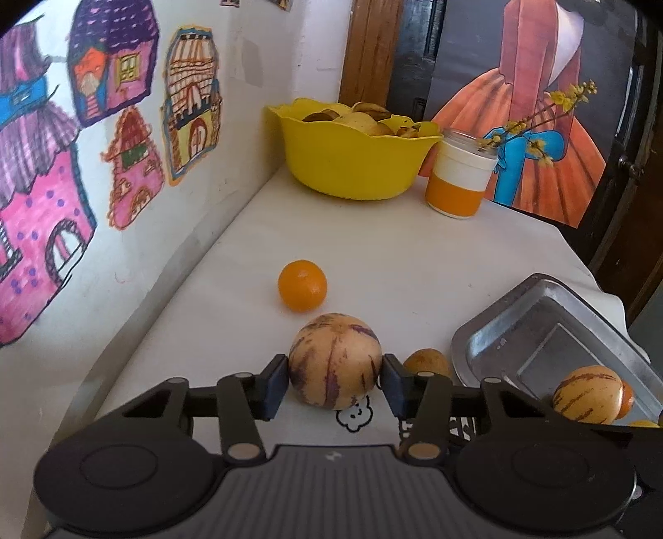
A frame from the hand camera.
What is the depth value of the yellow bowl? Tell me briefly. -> Close to 11.8 inches.
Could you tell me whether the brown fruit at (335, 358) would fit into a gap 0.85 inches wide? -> No
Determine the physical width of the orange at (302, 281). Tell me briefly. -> Best guess: 1.3 inches.
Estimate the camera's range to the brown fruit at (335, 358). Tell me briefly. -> Approximately 5.3 inches.
